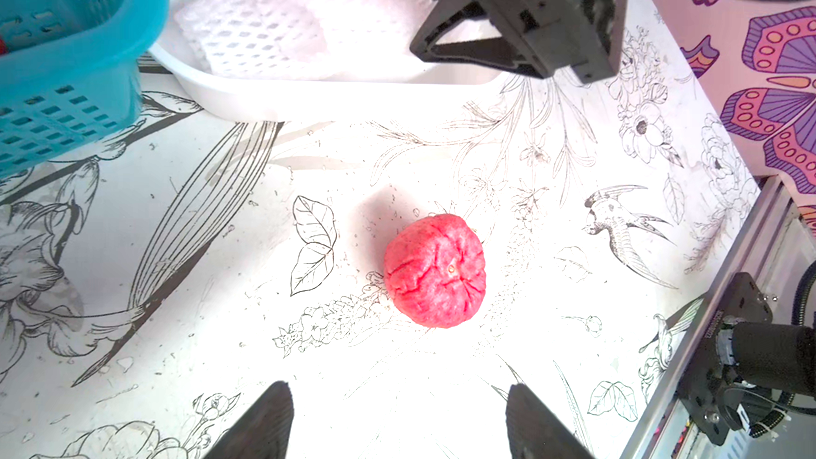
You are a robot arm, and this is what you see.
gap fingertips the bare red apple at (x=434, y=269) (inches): 4
